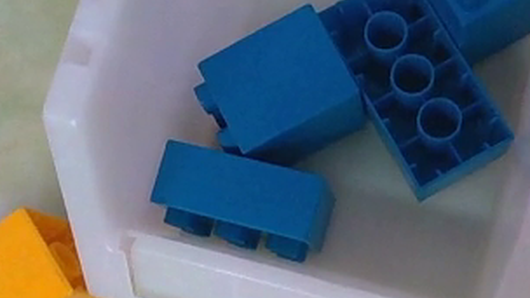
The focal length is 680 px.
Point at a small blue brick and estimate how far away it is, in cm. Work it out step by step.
Pixel: (279, 91)
Opposite edges: (220, 125), (342, 61)
Span in pixels = √((342 - 220)² + (125 - 61)²) = 138 px
Actual span ≈ 4.0 cm
Distance from the camera = focal length · actual span / span in pixels = 680 · 4.0 / 138 = 19.7 cm
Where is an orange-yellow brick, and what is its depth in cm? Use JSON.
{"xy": [7, 295], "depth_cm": 19.9}
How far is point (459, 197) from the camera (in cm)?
22.0
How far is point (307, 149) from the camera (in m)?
0.218
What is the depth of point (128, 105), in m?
0.172
